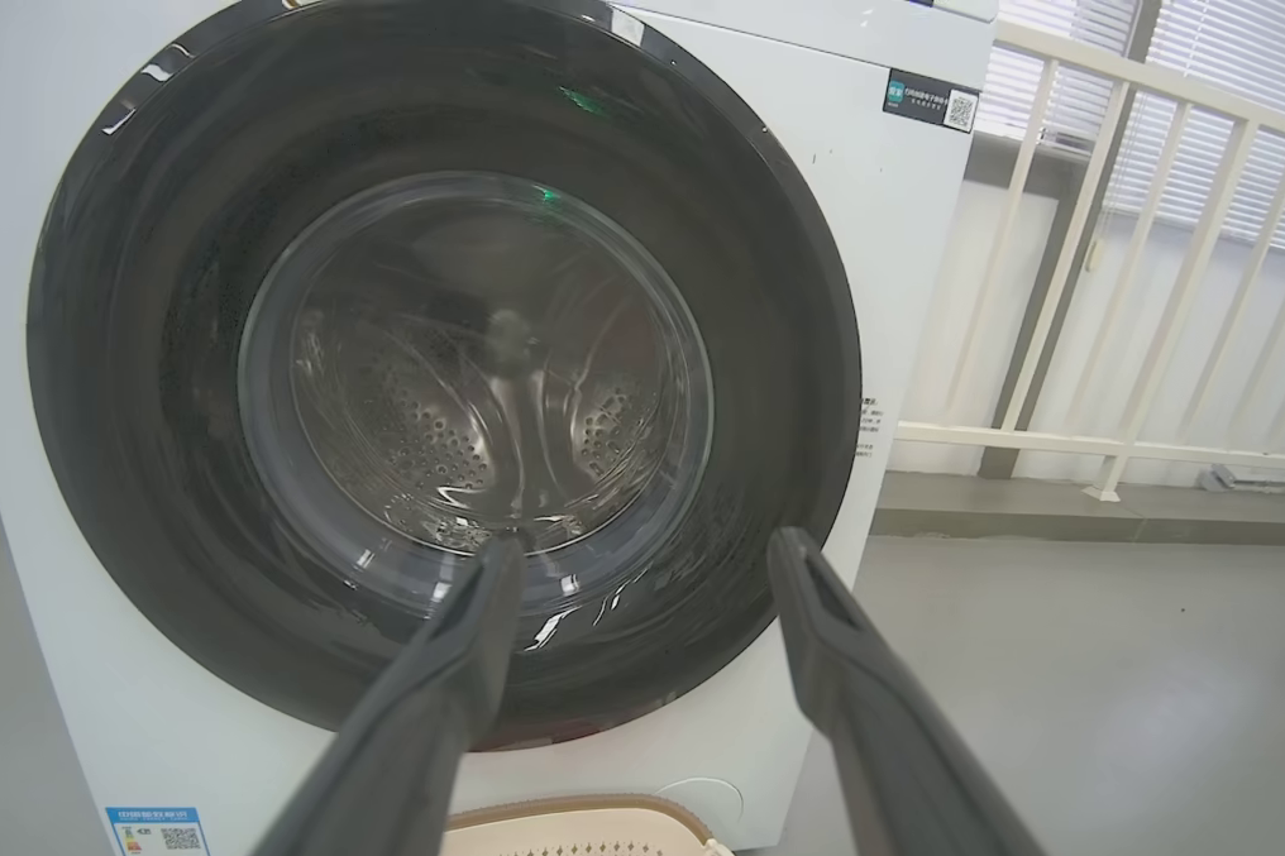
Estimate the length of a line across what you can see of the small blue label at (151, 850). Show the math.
True size ~ 7.1 cm
Edges: (119, 851), (207, 849)
Size in the image = sqrt((207 - 119)**2 + (851 - 849)**2) = 88 px
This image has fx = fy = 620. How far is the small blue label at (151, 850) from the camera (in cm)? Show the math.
Distance from the camera = focal length * true size / size in the image = 620 * 7.1 / 88 = 50.0 cm
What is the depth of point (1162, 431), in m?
1.819
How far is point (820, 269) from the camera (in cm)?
36.0
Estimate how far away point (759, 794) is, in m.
0.596
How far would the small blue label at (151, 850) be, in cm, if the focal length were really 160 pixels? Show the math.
Distance from the camera = focal length * true size / size in the image = 160 * 7.1 / 88 = 12.9 cm
